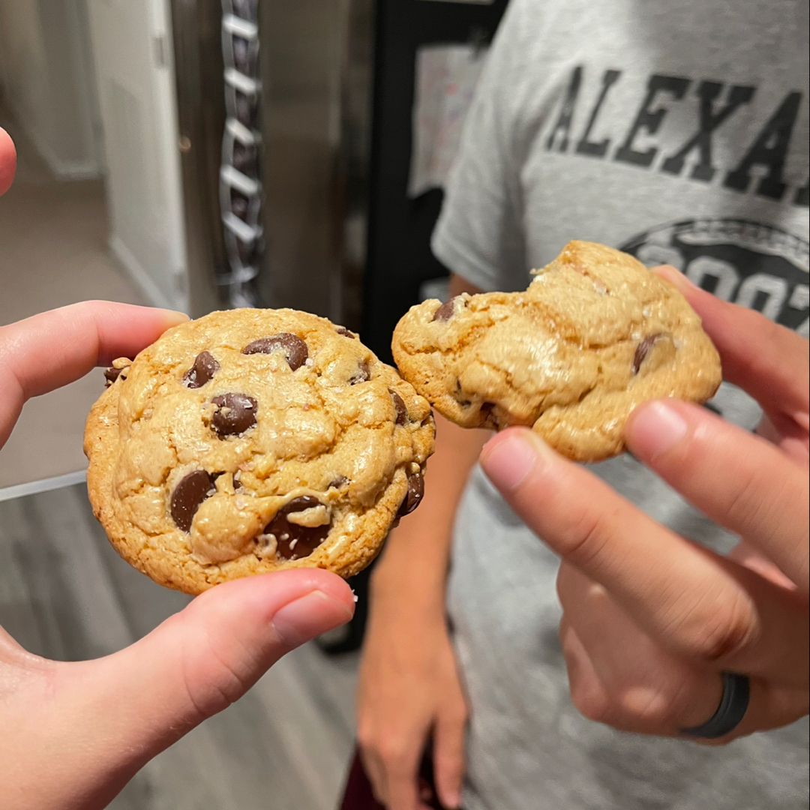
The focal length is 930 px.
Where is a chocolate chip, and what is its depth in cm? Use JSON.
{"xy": [282, 343], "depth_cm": 20.8}
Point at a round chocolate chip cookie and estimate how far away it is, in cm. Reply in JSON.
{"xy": [254, 451], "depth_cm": 19.5}
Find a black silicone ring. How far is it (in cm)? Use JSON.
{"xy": [726, 709], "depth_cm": 22.4}
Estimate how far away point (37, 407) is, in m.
0.20
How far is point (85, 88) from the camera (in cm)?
19.6
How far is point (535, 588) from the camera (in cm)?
29.3
